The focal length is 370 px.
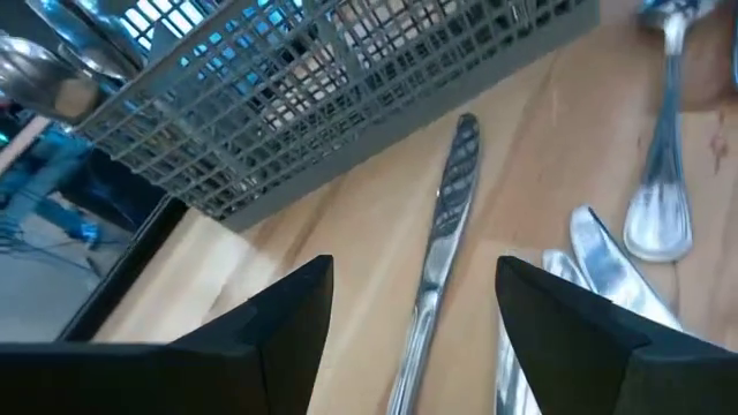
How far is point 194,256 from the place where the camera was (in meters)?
0.336

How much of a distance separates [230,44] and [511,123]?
17.3cm

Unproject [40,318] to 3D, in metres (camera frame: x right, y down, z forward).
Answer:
(-1.982, 0.641, 2.209)

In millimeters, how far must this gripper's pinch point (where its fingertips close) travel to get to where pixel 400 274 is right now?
104

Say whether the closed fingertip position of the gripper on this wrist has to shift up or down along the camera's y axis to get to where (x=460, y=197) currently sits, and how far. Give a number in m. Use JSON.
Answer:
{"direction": "up", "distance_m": 0.027}

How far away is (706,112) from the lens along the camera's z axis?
0.174m

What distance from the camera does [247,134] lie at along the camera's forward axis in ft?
0.825

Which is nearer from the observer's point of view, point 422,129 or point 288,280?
point 288,280

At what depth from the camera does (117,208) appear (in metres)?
2.040

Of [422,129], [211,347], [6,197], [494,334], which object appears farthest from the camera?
[6,197]

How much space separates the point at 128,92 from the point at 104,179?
219.8cm

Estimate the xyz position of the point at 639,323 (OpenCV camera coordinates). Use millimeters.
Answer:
(46, 19, 64)

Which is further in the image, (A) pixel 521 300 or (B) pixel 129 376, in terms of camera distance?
(A) pixel 521 300

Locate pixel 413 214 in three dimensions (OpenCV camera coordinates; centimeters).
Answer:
(2.5, 0.2, 23.2)

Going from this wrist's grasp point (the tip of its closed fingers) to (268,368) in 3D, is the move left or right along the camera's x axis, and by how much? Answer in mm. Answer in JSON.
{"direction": "left", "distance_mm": 27}

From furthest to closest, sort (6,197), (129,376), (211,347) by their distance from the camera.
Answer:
(6,197), (211,347), (129,376)

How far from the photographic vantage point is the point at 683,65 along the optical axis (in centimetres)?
19.3

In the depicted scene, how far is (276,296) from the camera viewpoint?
0.076 metres

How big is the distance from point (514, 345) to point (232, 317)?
63mm

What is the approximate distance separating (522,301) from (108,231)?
9.327 feet

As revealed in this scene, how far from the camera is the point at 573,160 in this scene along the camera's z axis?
19.7 cm

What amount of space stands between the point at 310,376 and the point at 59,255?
9.458 feet

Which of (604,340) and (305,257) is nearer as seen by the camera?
(604,340)

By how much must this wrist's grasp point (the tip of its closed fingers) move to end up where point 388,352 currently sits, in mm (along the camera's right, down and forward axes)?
(-2, 52, 80)

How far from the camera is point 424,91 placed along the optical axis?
25.4 cm

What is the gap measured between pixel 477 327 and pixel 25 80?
27.3cm

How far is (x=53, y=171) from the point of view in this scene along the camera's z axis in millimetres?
2146
